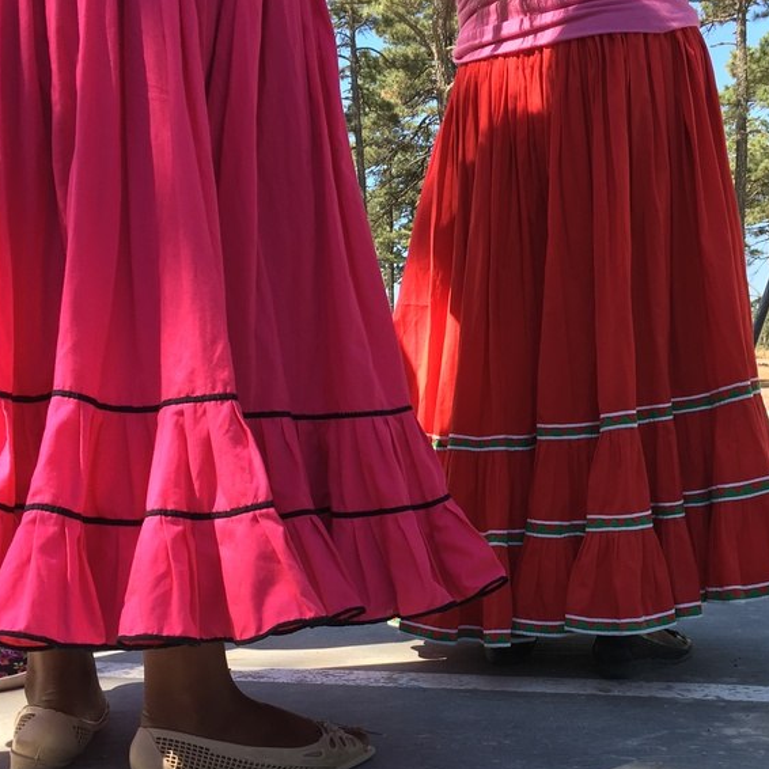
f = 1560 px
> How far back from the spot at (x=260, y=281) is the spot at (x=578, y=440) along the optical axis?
0.43 m
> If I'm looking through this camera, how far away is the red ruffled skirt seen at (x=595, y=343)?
2.15 m
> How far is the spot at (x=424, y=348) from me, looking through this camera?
2.36 m
